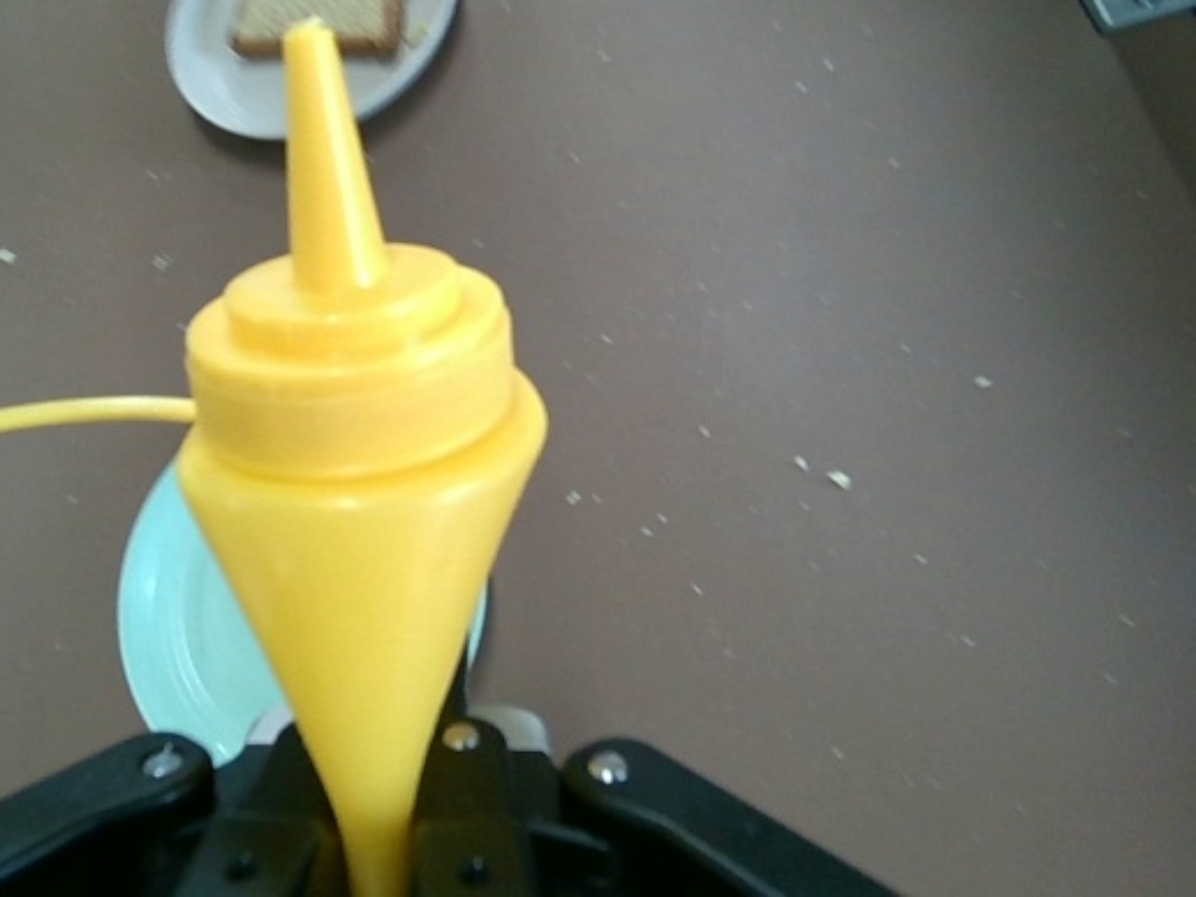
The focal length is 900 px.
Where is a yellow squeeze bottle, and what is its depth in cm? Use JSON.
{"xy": [366, 435], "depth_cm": 9.9}
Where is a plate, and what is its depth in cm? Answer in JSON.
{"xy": [232, 89], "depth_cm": 58.2}
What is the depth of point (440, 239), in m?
0.507
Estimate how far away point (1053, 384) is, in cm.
39.0
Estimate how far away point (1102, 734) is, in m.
0.345
